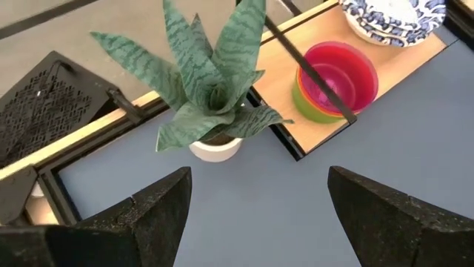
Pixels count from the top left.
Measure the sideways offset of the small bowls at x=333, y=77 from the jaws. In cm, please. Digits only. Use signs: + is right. 15
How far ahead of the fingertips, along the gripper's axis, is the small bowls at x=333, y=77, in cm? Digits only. 31
